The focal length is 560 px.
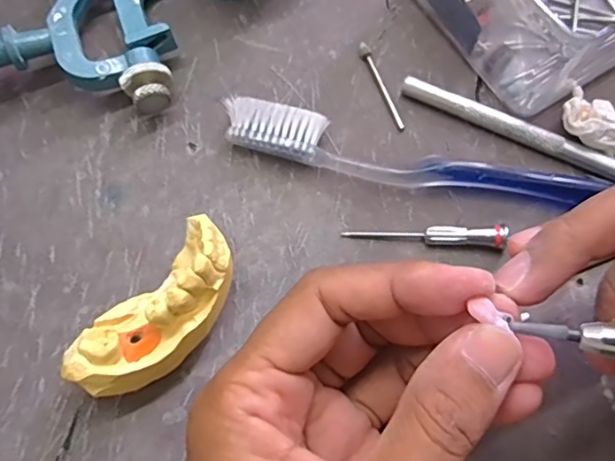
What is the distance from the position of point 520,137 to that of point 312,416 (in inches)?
5.22

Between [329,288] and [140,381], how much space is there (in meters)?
0.08

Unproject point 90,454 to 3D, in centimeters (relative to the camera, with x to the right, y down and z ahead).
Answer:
(-7.0, 7.3, 19.1)

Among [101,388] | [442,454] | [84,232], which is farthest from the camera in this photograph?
[84,232]

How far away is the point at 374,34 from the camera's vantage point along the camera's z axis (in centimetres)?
23.8

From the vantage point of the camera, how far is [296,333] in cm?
14.9

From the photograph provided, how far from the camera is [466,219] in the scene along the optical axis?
211 millimetres

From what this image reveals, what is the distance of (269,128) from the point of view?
8.37 inches

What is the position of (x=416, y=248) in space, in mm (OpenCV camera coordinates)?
(41, 7, 208)

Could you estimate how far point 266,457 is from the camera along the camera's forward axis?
13.9cm

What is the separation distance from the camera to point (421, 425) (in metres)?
0.13

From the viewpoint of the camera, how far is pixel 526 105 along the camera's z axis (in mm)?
217

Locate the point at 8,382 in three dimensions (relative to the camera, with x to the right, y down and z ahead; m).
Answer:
(-0.101, 0.051, 0.199)

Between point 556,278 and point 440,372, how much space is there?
39 millimetres

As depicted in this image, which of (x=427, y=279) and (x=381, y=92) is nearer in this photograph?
(x=427, y=279)

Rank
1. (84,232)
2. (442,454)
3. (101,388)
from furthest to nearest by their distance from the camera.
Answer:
1. (84,232)
2. (101,388)
3. (442,454)

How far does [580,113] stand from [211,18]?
0.16 metres

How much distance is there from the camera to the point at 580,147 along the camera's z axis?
0.690 ft

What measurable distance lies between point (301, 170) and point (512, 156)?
0.08m

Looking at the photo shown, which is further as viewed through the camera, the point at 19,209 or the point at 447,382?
the point at 19,209

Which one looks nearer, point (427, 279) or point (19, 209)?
point (427, 279)

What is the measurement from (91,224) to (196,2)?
10.8cm

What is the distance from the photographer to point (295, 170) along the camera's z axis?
219 millimetres
